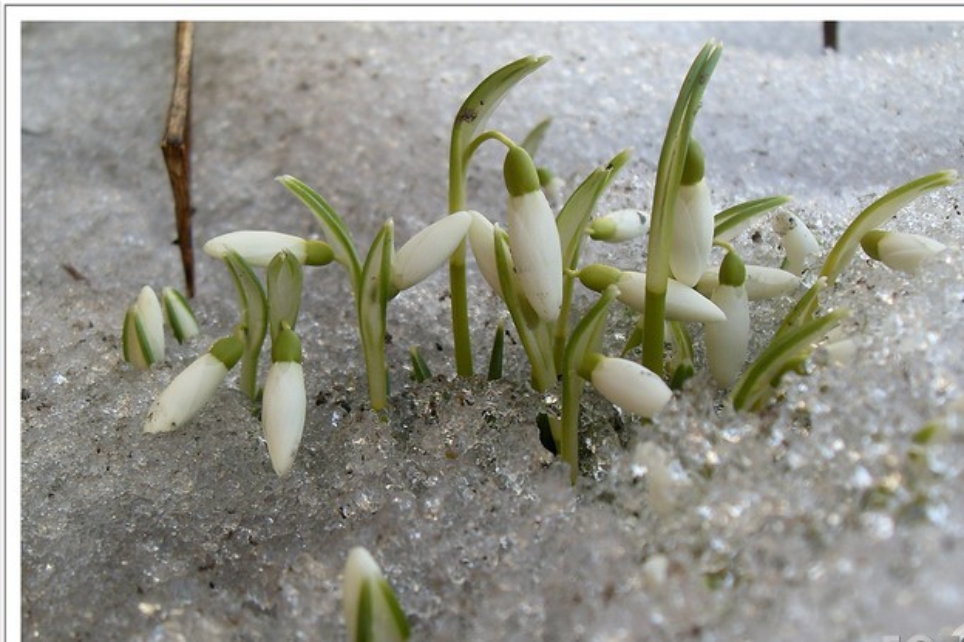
Prompt: distance camera the thin brown stick seen at (179, 148)
I need it in metres.
Response: about 0.311 m

Prompt: Check whether the spot at pixel (155, 65) lies at a greater depth than the green flower stem seen at (668, 201).
Response: yep

Prompt: Report the depth difference of the spot at pixel (241, 206) with respect to the spot at pixel (739, 465). I need it in metres.
Response: about 0.134 m

Prompt: I'd like the distance from the camera to the spot at pixel (876, 553). I need it in metres.
Response: about 0.201 m

